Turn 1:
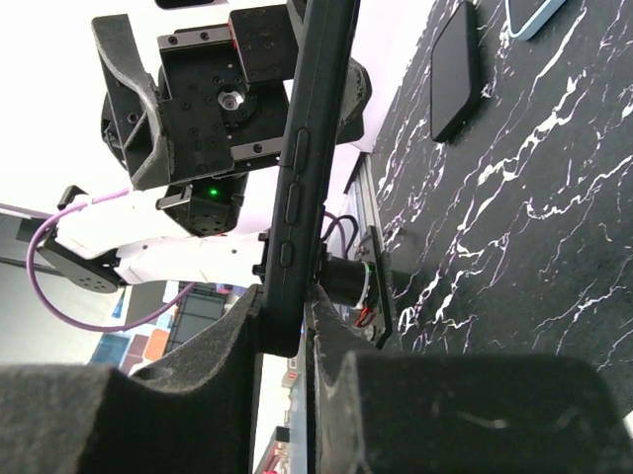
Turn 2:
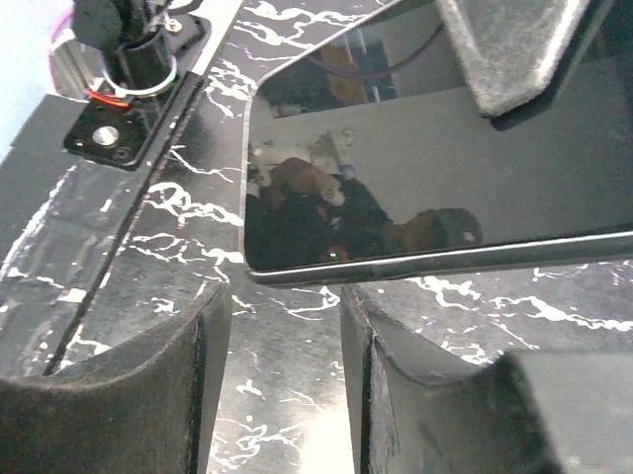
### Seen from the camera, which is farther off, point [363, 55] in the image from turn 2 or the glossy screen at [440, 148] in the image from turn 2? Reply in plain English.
Of point [363, 55] in the image from turn 2 and the glossy screen at [440, 148] in the image from turn 2, the more remote from the camera is point [363, 55] in the image from turn 2.

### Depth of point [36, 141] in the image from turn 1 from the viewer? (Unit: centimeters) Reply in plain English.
The camera sees point [36, 141] in the image from turn 1 at a depth of 75.0 cm.

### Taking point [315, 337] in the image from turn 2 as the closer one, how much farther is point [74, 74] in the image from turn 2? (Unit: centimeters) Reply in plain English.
How much farther point [74, 74] in the image from turn 2 is than point [315, 337] in the image from turn 2 from the camera: 8.7 cm.

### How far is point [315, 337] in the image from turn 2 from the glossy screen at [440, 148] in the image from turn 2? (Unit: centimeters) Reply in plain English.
The glossy screen at [440, 148] in the image from turn 2 lies at a distance from point [315, 337] in the image from turn 2 of about 24.6 cm.

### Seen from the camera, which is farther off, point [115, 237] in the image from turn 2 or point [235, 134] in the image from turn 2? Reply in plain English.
Depth comparison of point [115, 237] in the image from turn 2 and point [235, 134] in the image from turn 2: the farther is point [235, 134] in the image from turn 2.

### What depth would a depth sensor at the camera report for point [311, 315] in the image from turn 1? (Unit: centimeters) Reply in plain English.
The camera sees point [311, 315] in the image from turn 1 at a depth of 10.9 cm.

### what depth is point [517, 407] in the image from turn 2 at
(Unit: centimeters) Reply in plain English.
From the lens, point [517, 407] in the image from turn 2 is about 3.5 cm away.

